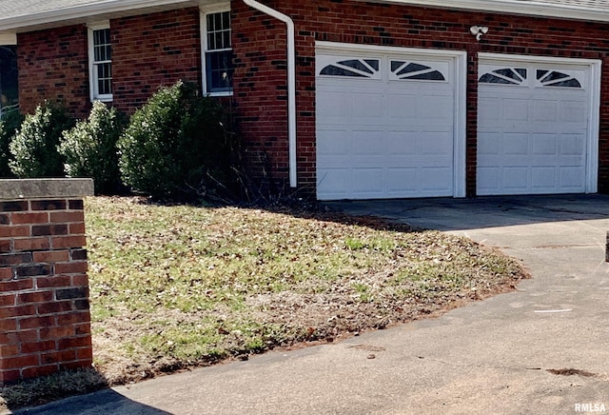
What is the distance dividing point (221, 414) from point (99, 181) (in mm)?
10380

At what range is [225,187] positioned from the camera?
1291cm

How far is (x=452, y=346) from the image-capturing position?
5602 mm

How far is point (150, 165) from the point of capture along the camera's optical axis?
12.8 m

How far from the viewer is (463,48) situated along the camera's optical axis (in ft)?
48.0

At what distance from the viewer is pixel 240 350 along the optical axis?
18.4 feet

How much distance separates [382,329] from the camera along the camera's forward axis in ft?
20.3

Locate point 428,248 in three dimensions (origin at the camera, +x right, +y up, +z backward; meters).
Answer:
(1.42, -0.47, -9.22)

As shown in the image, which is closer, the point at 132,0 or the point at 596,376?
the point at 596,376

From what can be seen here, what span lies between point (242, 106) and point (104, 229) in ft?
13.4

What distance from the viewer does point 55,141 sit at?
15430mm

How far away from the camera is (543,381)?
4.76m

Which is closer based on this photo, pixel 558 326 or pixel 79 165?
pixel 558 326

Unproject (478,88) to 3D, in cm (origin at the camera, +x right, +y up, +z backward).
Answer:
(323, 222, -1501)

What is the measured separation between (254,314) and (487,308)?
6.42 ft

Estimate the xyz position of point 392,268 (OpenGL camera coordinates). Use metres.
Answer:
(0.89, -0.62, -8.15)

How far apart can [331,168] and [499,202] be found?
3112 millimetres

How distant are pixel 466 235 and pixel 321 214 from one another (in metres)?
2.39

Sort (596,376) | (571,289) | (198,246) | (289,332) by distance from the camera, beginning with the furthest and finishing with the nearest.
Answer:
(198,246), (571,289), (289,332), (596,376)

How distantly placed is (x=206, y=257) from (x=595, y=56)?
10612 millimetres

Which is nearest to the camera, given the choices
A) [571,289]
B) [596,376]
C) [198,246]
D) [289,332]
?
[596,376]

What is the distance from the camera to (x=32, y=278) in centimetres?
497
